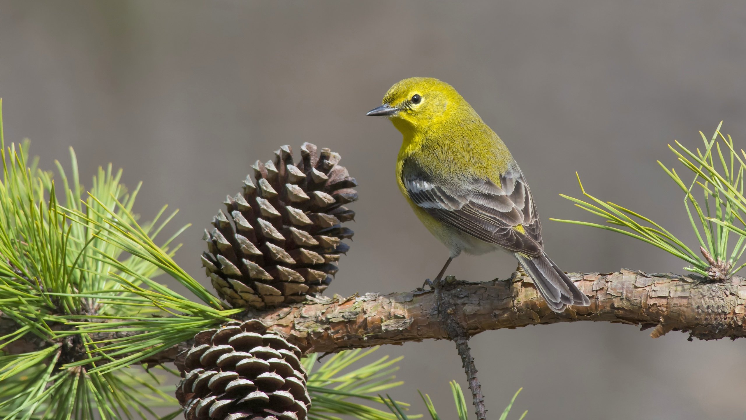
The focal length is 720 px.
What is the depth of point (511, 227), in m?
0.383
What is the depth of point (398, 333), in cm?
29.1
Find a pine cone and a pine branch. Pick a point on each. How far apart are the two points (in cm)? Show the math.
Pine cone: at (281, 231), depth: about 29.4 cm
Pine branch: at (501, 311), depth: about 28.2 cm
Difference in the image plane: about 9.3 cm
Depth difference = 29.4 - 28.2 = 1.2 cm
Distance = sqrt(difference in the image plane^2 + depth difference^2) = sqrt(9.3^2 + 1.2^2) = 9.4 cm
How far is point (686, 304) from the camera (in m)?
0.257
